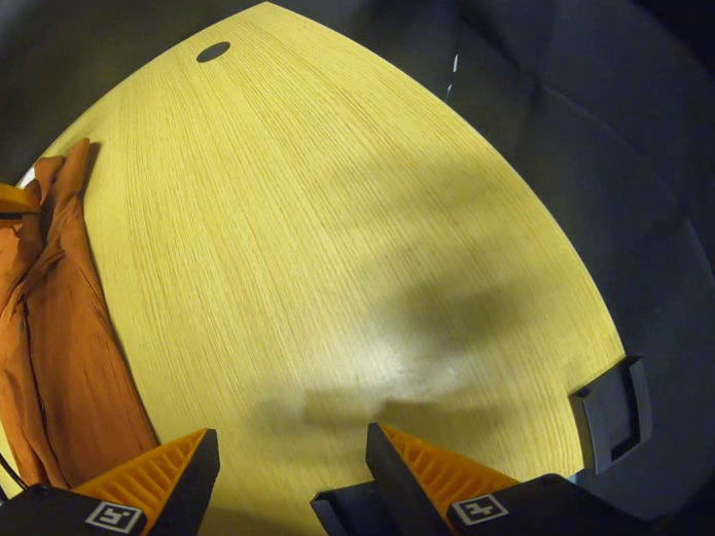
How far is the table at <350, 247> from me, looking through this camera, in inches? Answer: About 9 inches from the camera.
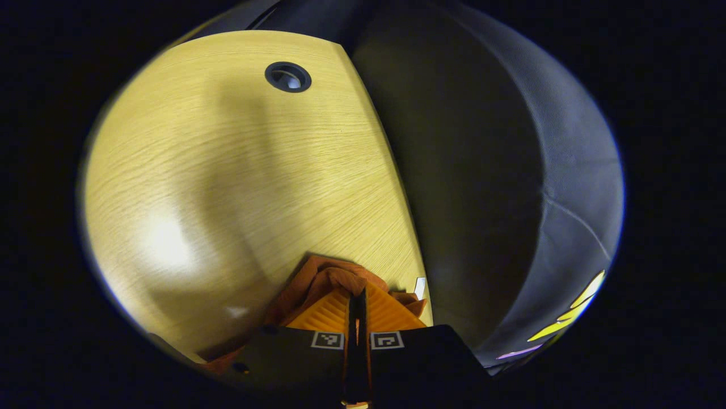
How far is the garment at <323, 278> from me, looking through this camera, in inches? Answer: About 5 inches from the camera.
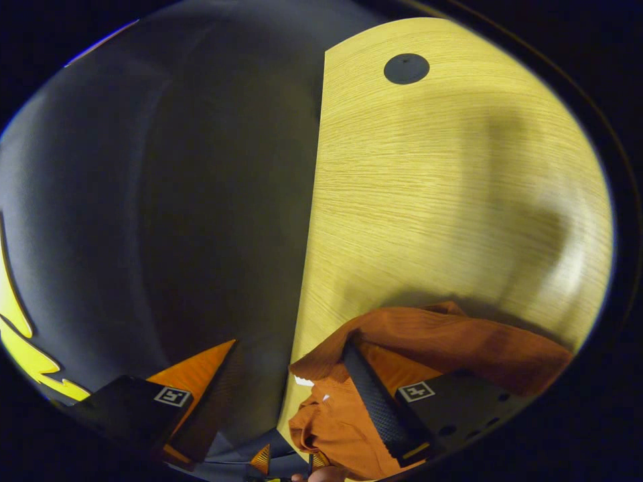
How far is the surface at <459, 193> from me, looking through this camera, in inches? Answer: About 6 inches from the camera.
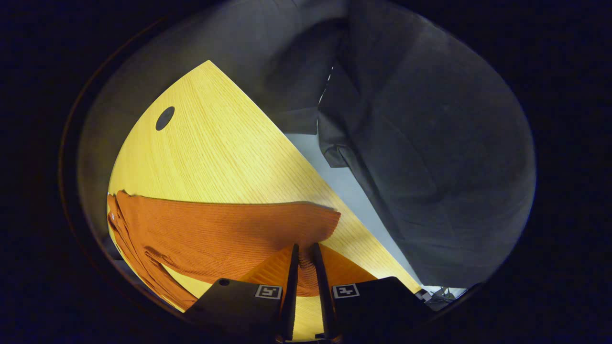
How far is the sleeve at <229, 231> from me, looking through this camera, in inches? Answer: About 5 inches from the camera.
